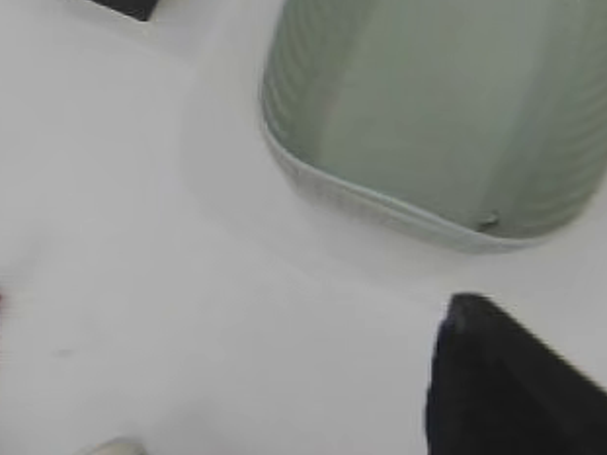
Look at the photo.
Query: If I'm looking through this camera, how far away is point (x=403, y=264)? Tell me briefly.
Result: The distance between the lens and point (x=403, y=264) is 49.1cm.
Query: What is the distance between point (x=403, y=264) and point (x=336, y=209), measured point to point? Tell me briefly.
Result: From point (x=403, y=264) to point (x=336, y=209) it is 4.2cm.
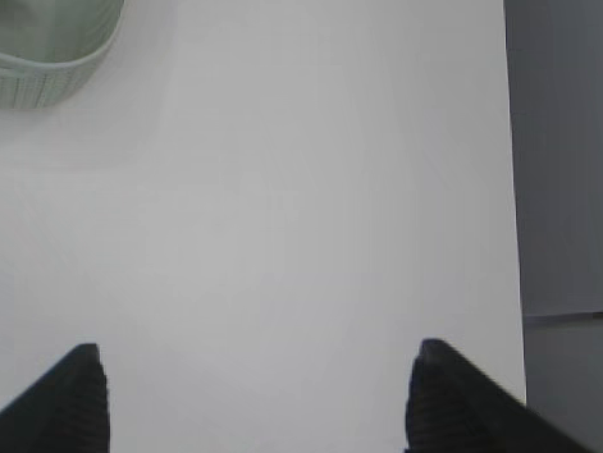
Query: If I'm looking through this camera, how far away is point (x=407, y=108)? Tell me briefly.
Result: The distance between the lens and point (x=407, y=108) is 48.3cm.
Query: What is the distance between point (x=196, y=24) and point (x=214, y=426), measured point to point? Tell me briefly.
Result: From point (x=196, y=24) to point (x=214, y=426) it is 25.7cm.
